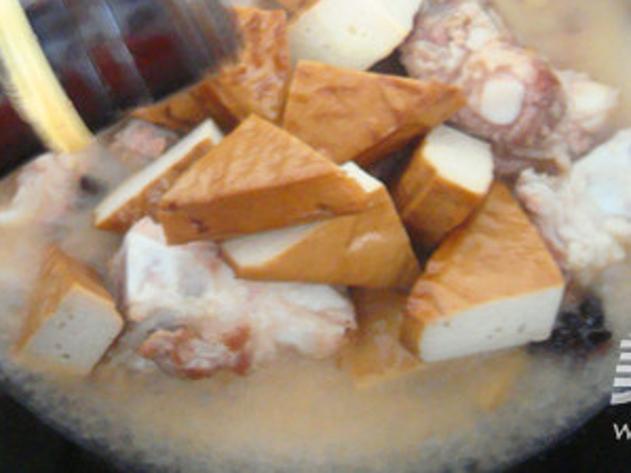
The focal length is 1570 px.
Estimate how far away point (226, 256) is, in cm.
38.7
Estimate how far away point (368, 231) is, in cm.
37.7
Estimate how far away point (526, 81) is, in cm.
40.8
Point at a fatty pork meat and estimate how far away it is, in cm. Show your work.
Pixel: (216, 311)
Edges: (117, 290), (347, 336)
Size in pixels = √((347 - 117)² + (336 - 290)²) = 235 px
Physical size ≈ 5.8 cm
Distance = focal length × physical size / size in pixels = 1570 × 5.8 / 235 = 38.7 cm
